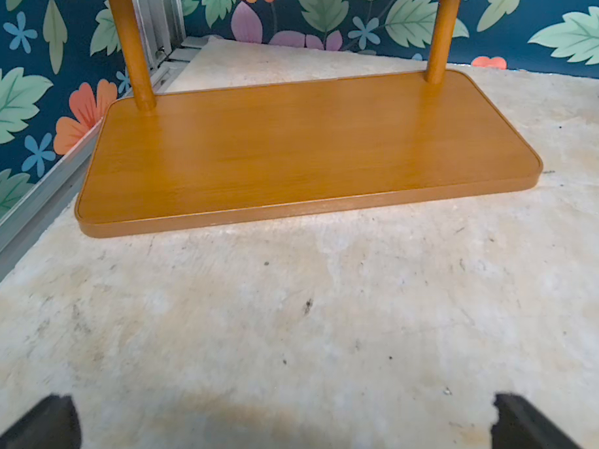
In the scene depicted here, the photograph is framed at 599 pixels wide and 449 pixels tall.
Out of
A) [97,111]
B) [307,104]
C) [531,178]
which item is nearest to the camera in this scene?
[531,178]

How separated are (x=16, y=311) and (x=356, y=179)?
7.89 inches

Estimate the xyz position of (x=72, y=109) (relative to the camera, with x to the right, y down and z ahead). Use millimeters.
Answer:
(-206, -99, 385)

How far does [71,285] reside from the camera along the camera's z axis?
0.241 meters

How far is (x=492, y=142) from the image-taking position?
0.993ft

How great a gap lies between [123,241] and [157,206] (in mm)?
27

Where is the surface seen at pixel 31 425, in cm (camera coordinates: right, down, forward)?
(-5.0, 3.4, 8.5)

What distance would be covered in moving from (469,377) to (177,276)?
0.152 m

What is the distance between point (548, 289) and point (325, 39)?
1.005 feet

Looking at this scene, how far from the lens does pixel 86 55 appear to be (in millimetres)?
385

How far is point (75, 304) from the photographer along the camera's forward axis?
0.233m

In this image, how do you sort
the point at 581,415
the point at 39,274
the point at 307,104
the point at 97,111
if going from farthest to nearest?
the point at 97,111
the point at 307,104
the point at 39,274
the point at 581,415

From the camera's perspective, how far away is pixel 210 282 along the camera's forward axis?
0.241 metres

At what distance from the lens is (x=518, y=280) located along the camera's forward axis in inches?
9.48

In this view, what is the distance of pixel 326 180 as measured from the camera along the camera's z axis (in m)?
0.277

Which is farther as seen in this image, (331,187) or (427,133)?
(427,133)

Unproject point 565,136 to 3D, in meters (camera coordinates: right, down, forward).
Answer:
(0.203, -0.064, 0.332)

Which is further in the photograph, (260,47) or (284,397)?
(260,47)

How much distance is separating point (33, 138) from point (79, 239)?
145 mm

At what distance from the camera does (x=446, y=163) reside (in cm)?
28.8

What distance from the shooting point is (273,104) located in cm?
33.8

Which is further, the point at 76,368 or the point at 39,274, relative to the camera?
the point at 39,274

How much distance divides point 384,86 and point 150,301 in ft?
0.798
